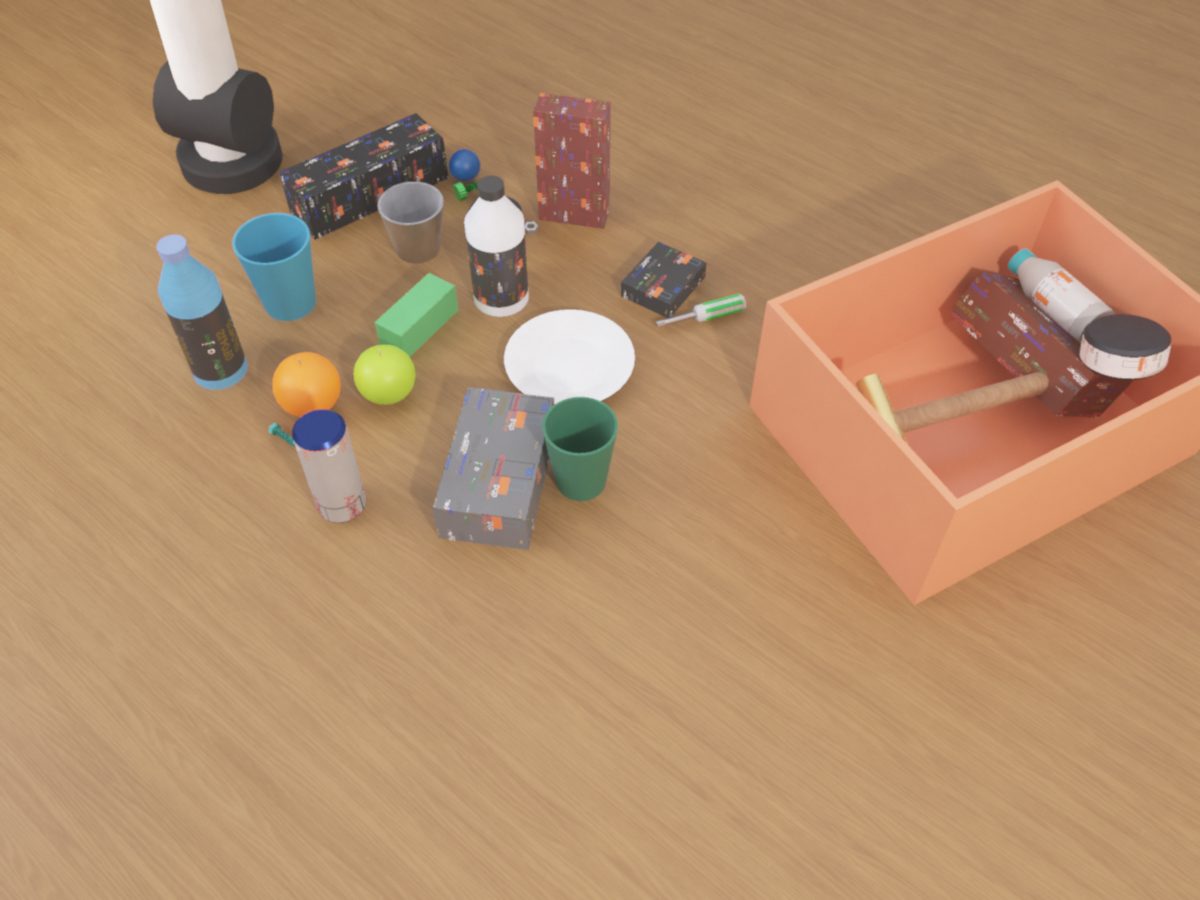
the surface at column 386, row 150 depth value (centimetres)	149
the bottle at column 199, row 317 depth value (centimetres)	124
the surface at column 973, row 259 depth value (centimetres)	131
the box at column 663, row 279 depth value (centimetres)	140
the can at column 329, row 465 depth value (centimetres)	113
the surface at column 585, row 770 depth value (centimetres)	105
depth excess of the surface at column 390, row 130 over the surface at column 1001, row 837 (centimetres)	50
